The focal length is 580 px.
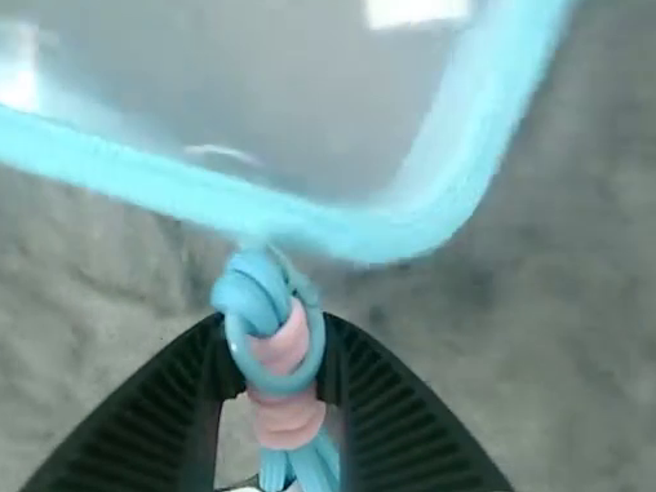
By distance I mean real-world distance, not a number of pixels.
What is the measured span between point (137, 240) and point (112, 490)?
86 millimetres

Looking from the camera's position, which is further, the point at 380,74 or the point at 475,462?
the point at 380,74

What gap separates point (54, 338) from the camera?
164mm

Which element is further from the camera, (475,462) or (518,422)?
(518,422)

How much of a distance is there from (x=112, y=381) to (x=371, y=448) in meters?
0.103

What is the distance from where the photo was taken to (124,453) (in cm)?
8.7

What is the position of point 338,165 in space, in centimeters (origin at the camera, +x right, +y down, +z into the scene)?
(0.3, -2.1, 15.3)

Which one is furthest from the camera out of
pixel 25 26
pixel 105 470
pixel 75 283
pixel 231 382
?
pixel 75 283

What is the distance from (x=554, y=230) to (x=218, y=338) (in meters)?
0.101

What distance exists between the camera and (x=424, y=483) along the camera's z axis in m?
0.085

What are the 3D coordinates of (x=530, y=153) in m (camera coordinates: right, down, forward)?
(0.054, -0.025, 0.156)

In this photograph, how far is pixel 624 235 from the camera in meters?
0.167

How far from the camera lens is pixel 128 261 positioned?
6.20 inches

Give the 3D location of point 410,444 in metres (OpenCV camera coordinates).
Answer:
(0.013, 0.031, 0.092)

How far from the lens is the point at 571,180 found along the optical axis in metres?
0.159

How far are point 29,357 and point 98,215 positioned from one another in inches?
1.90

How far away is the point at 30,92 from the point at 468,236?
0.120 metres

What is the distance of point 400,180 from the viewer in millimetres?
156

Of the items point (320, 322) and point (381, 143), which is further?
point (381, 143)

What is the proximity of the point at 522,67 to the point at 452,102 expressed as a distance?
1.9 cm

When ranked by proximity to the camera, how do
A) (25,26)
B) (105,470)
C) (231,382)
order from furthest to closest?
(25,26) → (231,382) → (105,470)

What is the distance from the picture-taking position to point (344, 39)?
0.142 metres

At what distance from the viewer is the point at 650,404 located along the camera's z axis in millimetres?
187
